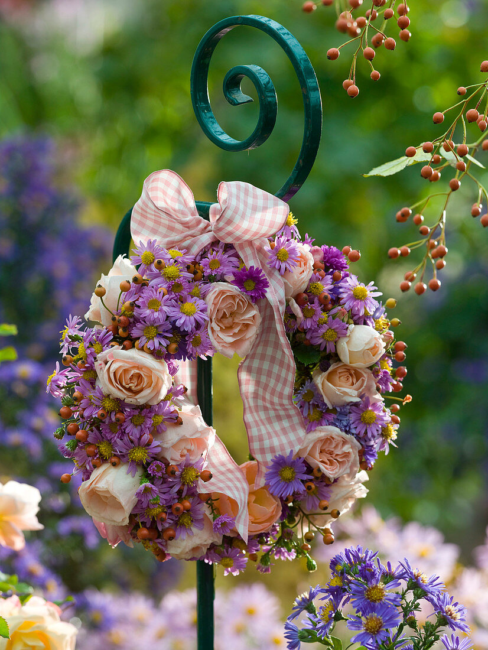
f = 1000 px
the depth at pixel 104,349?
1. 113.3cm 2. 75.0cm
2.
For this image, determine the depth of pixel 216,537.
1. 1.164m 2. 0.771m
2.
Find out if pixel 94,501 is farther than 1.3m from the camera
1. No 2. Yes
1.
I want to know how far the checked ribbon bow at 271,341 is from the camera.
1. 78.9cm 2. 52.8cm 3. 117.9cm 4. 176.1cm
1.
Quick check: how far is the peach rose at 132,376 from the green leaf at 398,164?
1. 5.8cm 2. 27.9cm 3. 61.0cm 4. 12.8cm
2.
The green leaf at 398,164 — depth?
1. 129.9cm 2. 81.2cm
2.
